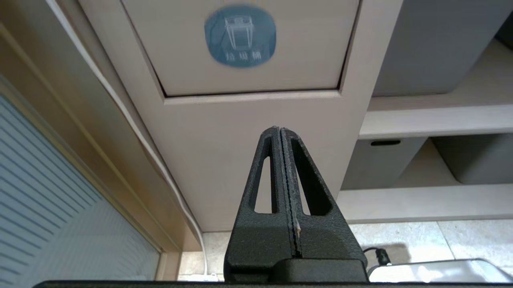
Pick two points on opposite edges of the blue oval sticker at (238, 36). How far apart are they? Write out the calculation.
Actual size ~ 9.6 cm
Opposite edges: (205, 36), (275, 36)
Size in pixels = 275 - 205 = 70 px
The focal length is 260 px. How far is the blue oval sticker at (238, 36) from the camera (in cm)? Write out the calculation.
Distance = focal length * actual size / size in pixels = 260 * 9.6 / 70 = 35.7 cm
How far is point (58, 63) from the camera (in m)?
0.329
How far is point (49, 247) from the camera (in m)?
0.377
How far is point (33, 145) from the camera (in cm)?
34.7
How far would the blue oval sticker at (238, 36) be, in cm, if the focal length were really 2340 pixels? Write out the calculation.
Distance = focal length * actual size / size in pixels = 2340 * 9.6 / 70 = 320.9 cm
